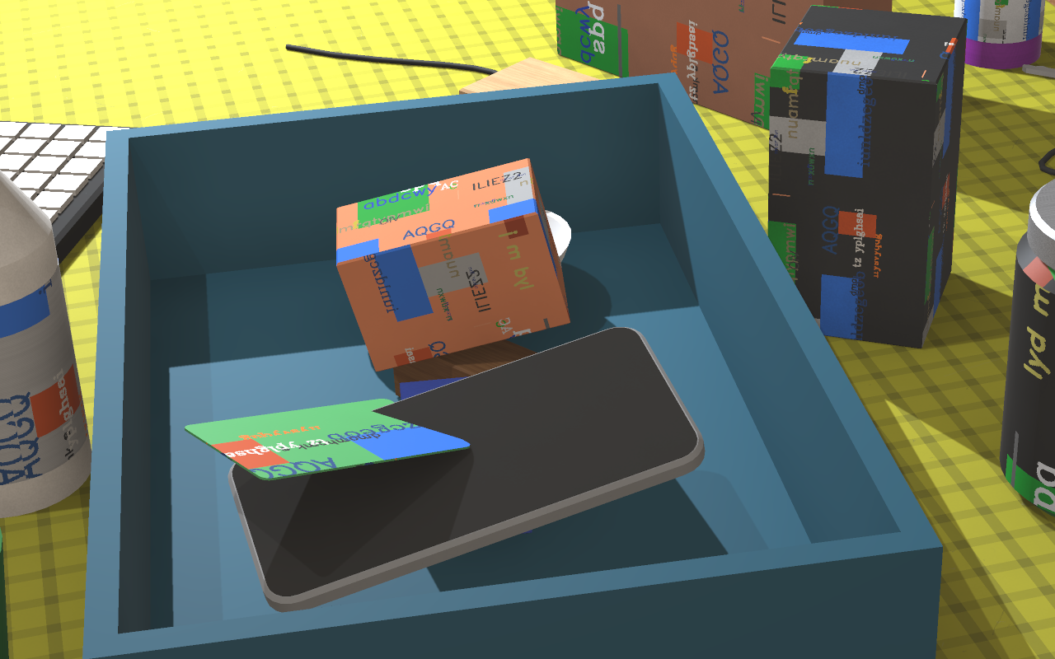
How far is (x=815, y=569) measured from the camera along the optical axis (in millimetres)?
636

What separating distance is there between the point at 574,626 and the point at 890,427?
246 mm

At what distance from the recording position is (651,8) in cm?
111.3

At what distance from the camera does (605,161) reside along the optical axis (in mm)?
971

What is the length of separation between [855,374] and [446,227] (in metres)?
0.190

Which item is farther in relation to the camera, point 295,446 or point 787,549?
point 295,446

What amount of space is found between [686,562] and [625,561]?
0.406 feet

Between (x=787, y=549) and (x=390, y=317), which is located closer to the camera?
(x=787, y=549)

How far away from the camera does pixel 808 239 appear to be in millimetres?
879

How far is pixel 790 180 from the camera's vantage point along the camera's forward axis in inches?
34.19

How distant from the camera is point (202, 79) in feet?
3.859

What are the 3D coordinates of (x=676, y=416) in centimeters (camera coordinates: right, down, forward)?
(5.2, 3.0, 73.1)

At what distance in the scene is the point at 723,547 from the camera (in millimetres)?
765

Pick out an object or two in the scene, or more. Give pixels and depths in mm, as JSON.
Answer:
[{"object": "box", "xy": [451, 265], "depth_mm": 808}, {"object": "phone", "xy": [484, 493], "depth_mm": 718}]

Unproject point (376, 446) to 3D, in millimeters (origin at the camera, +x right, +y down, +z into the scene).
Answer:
(-52, 41, 722)

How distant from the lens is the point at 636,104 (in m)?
0.959

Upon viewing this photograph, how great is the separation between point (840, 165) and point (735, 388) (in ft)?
0.331

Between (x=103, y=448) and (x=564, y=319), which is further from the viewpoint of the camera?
(x=564, y=319)
